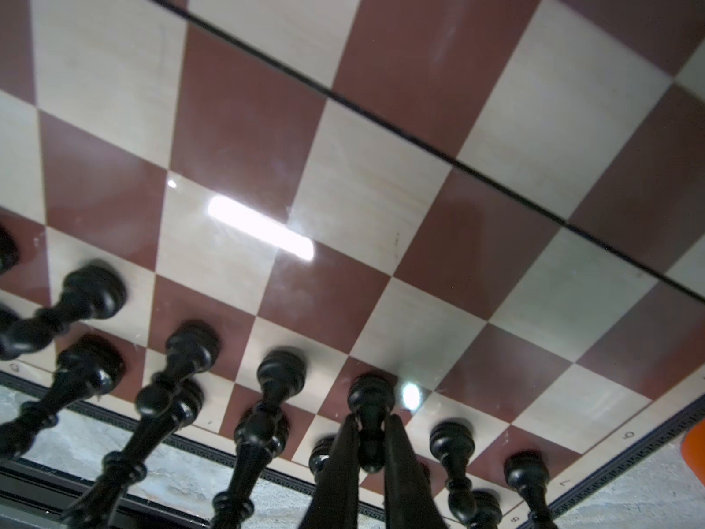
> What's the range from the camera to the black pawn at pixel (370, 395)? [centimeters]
Approx. 9.5 centimeters
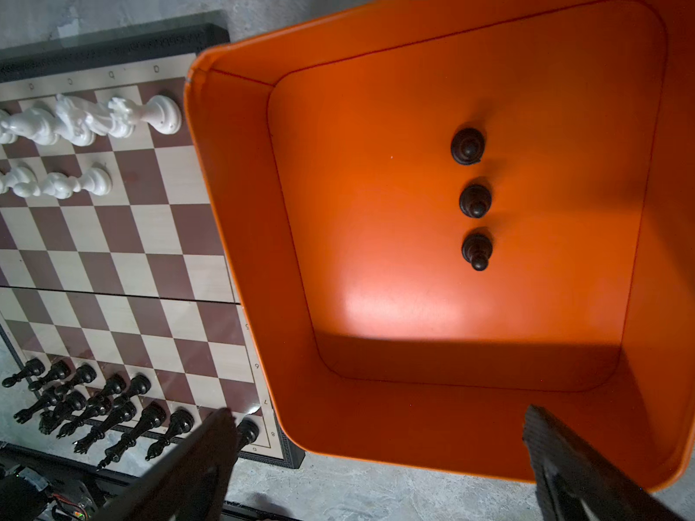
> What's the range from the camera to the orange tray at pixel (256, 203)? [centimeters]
Approx. 15.5 centimeters
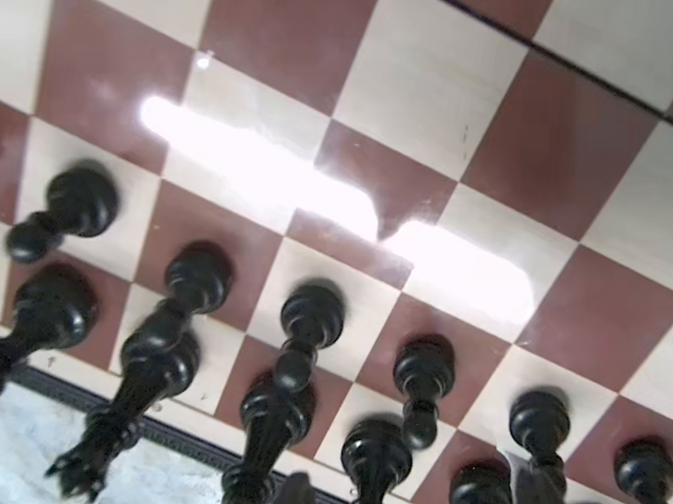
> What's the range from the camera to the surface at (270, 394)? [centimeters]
Approx. 15.2 centimeters
